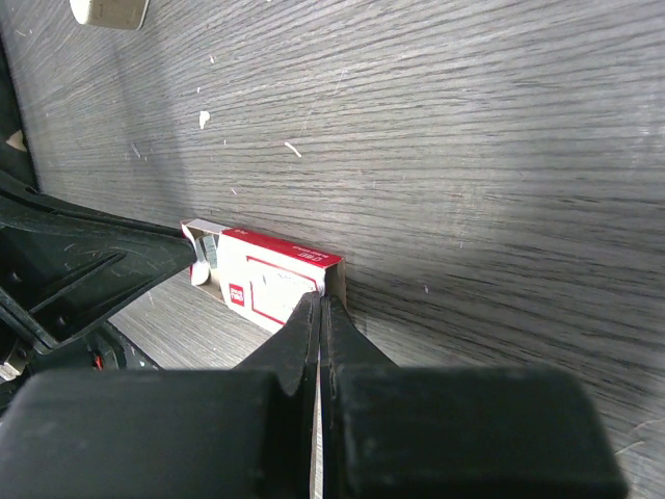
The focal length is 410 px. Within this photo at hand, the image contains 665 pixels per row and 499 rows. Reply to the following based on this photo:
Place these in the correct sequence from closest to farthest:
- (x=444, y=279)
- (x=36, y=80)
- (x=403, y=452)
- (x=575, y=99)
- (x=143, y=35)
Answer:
(x=403, y=452), (x=575, y=99), (x=444, y=279), (x=143, y=35), (x=36, y=80)

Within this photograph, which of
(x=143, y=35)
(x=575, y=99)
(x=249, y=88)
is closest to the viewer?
(x=575, y=99)

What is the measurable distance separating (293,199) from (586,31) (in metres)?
0.104

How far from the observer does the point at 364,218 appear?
134mm

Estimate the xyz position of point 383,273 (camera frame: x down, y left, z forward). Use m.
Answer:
(0.006, -0.019, 0.134)

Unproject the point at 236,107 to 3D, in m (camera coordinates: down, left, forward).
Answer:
(-0.061, 0.038, 0.169)

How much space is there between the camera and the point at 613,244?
85 mm

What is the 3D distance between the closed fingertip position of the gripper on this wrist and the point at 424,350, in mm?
41

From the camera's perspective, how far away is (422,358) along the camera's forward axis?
131 mm

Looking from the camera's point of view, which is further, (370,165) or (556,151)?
(370,165)

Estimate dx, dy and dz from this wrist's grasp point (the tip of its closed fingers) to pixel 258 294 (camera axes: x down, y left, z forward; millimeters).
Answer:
(-1, 27, 25)

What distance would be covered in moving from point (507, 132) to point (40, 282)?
0.680 feet

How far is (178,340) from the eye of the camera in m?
0.296

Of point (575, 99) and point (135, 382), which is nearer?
point (135, 382)

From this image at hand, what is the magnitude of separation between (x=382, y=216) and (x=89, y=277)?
0.507 feet

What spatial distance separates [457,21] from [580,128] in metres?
0.038

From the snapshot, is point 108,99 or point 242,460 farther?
point 108,99

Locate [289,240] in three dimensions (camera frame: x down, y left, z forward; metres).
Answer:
(-0.005, 0.015, 0.166)

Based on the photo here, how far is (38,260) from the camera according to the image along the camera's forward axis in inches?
7.36

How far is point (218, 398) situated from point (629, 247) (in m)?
0.087

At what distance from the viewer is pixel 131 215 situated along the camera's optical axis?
0.299m

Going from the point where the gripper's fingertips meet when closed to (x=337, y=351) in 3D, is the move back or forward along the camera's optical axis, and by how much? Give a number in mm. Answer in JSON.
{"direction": "back", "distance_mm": 59}

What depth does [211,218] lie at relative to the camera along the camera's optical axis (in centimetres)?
21.0

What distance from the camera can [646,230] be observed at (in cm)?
8.0

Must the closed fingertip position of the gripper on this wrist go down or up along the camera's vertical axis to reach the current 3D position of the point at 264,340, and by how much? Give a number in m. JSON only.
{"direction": "down", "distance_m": 0.025}

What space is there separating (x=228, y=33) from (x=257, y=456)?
0.167 metres

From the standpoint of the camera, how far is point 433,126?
4.23 inches
